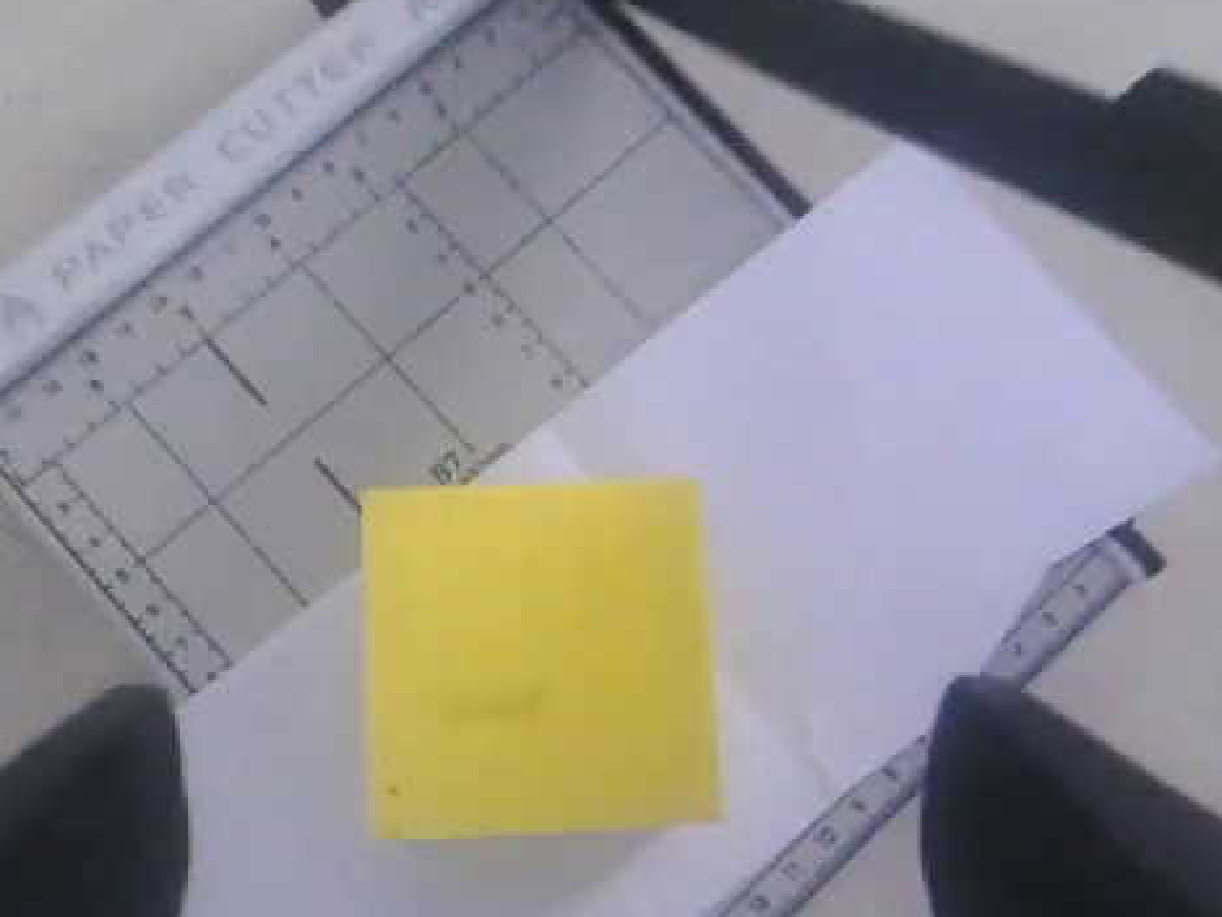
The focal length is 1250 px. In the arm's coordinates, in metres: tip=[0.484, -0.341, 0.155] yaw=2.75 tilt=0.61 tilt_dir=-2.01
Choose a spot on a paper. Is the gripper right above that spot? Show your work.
Paper: pixel (908, 425)
Where the gripper would land: (505, 842)
Error right in the picture ≈ 0.093 m
Error up in the picture ≈ 0.097 m
Picture right, in the arm's axes = (cos(yaw), sin(yaw)) = (cos(2.75), sin(2.75)) = (-0.924, 0.382)
Picture up, in the arm's axes = (-sin(yaw), cos(yaw)) = (-0.382, -0.924)
Move = error right × picture right + error up × picture up = 0.093 × (-0.924, 0.382) + 0.097 × (-0.382, -0.924) = (-0.123, -0.054) m
Target = tip + move = (0.484, -0.341) + (-0.123, -0.054) = (0.361, -0.395) m
Length of the move = √((-0.123)² + (-0.054)²) = 0.134 m
Lined up (within 0.02 m)? 0.134 ≥ 0.02, so no
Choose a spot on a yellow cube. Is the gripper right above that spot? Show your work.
Yellow cube: pixel (538, 613)
Where the gripper would land: (505, 842)
Error right in the picture ≈ 0.005 m
Error up in the picture ≈ 0.039 m
Picture right, in the arm's axes = (cos(yaw), sin(yaw)) = (cos(2.75), sin(2.75)) = (-0.924, 0.382)
Picture up, in the arm's axes = (-sin(yaw), cos(yaw)) = (-0.382, -0.924)
Move = error right × picture right + error up × picture up = 0.005 × (-0.924, 0.382) + 0.039 × (-0.382, -0.924) = (-0.020, -0.034) m
Target = tip + move = (0.484, -0.341) + (-0.020, -0.034) = (0.464, -0.375) m
Length of the move = √((-0.020)² + (-0.034)²) = 0.039 m
Lined up (within 0.02 m)? 0.039 ≥ 0.02, so no
